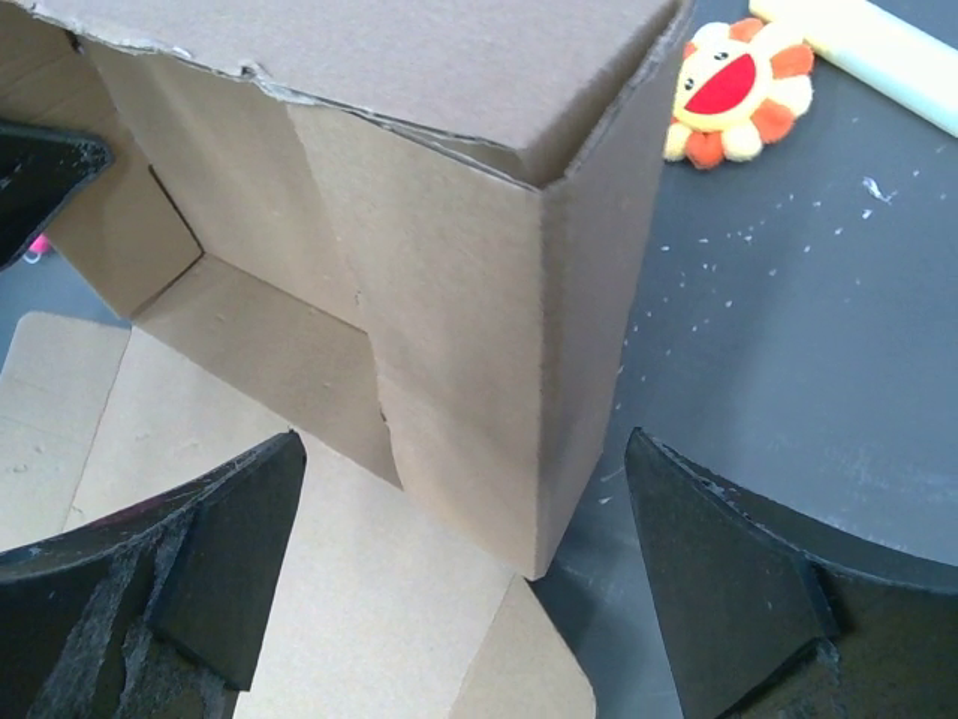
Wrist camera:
> To move the view from the yellow highlighter seen at (909, 66) over to the smiling sunflower toy seen at (743, 90), should the frame pan right or left?
Left
> To grab the smiling sunflower toy seen at (743, 90) from the side while staying clear of the yellow highlighter seen at (909, 66), approach from its left or right side, camera's view?
Left
